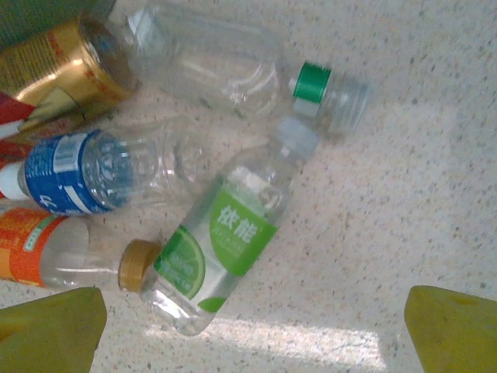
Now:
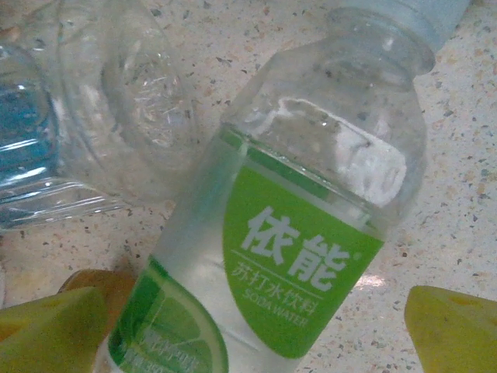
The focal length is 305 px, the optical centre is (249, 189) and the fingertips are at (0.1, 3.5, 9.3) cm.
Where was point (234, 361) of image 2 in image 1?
[207, 270]
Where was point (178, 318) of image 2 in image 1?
[187, 249]
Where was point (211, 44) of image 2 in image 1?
[221, 136]
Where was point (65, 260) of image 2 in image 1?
[124, 238]
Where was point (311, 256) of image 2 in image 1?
[243, 226]
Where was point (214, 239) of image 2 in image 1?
[207, 217]
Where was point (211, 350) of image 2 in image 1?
[199, 264]
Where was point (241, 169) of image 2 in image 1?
[221, 191]
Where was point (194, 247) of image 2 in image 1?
[198, 220]
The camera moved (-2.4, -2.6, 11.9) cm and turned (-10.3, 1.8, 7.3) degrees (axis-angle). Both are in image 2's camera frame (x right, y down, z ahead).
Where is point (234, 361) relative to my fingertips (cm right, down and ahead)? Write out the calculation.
Same point in image 1: (207, 270)
Lens distortion: small
With the camera's turn undone = (207, 270) rotated by (10.3, -1.8, -7.3) degrees = (206, 219)
Shift in y = 219 − 361 = -142 px
Pixels from centre = 219 − 189 = 30 px
Depth = (focal length × move down − pixels from centre × move ahead) ÷ shift = (305 × (-2.6) − 30 × 11.9) ÷ (-142) = (-793 − 357) ÷ (-142) = -1150 ÷ (-142) = 8.1 cm
Right of the camera = (x − centre x) × depth ÷ focal length = (234 − 249) × 8.1 ÷ 305 = -0.4 cm
Down from the camera = (y − centre y) × depth ÷ focal length = (361 − 189) × 8.1 ÷ 305 = 4.6 cm
Offset = (right, down, depth) − fingertips = (-0.4, 4.6, 8.1) − (0.1, 3.5, 9.3) = (-0.5, 1.1, -1.2) cm
If I closed now, would that point be between the fingertips? yes
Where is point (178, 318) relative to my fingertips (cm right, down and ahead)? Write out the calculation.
Same point in image 1: (187, 249)
Lens distortion: small
With the camera's turn undone = (187, 249) rotated by (10.3, -1.8, -7.3) degrees = (183, 202)
Shift in y = 202 − 318 = -116 px
Pixels from centre = 202 − 189 = 13 px
Depth = (focal length × move down − pixels from centre × move ahead) ÷ shift = (305 × (-2.6) − 13 × 11.9) ÷ (-116) = (-793 − 154.7) ÷ (-116) = -947.7 ÷ (-116) = 8.2 cm
Right of the camera = (x − centre x) × depth ÷ focal length = (178 − 249) × 8.2 ÷ 305 = -1.9 cm
Down from the camera = (y − centre y) × depth ÷ focal length = (318 − 189) × 8.2 ÷ 305 = 3.5 cm
Offset = (right, down, depth) − fingertips = (-1.9, 3.5, 8.2) − (0.1, 3.5, 9.3) = (-2.0, 0.0, -1.1) cm
If I closed now, would that point be between the fingertips? maybe
